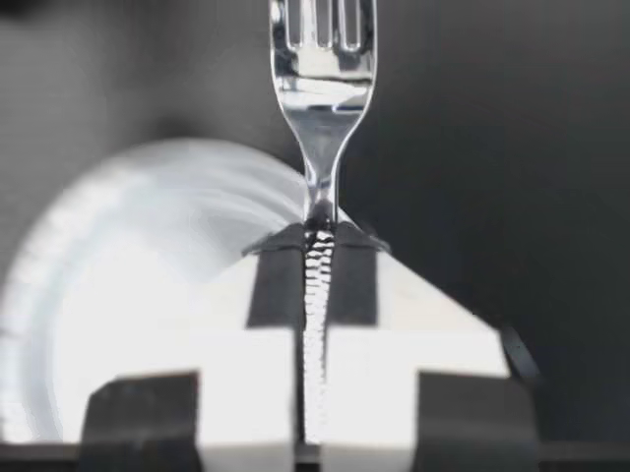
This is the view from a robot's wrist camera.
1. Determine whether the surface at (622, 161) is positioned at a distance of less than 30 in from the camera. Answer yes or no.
yes
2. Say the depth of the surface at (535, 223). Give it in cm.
32.6 cm from the camera.
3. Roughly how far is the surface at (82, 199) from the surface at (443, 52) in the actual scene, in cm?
Roughly 23.2 cm.
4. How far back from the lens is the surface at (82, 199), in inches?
It's about 15.3 in away.
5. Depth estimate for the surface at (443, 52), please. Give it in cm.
Its depth is about 34.5 cm.
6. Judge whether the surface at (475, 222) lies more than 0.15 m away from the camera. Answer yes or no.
yes
